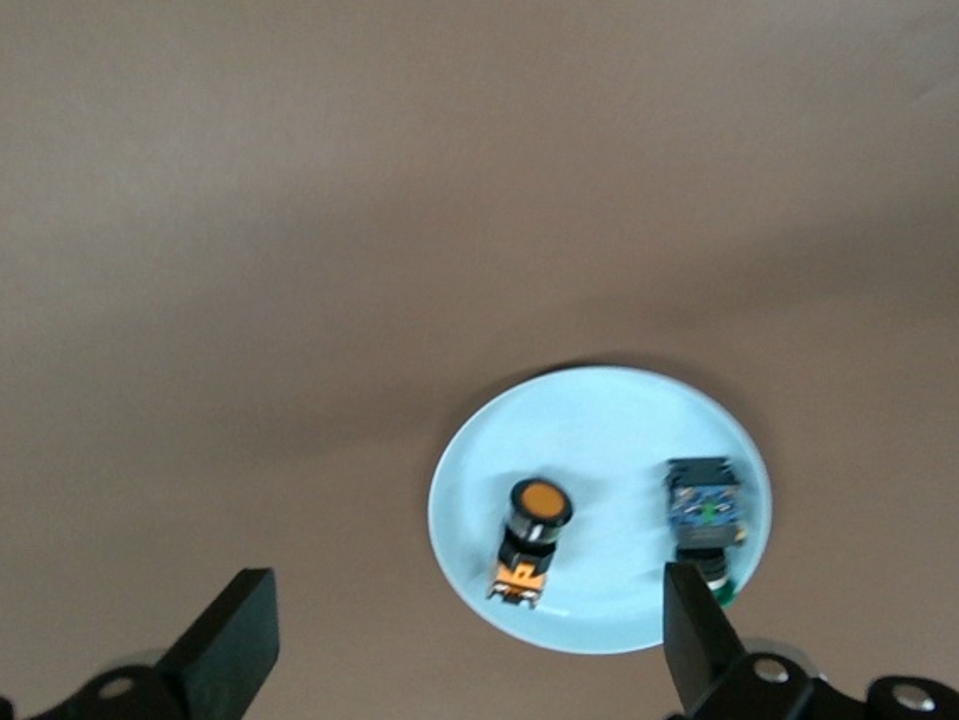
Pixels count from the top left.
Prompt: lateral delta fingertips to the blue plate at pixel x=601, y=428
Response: Right 56 millimetres.

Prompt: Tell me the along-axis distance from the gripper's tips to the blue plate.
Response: About 187 millimetres.

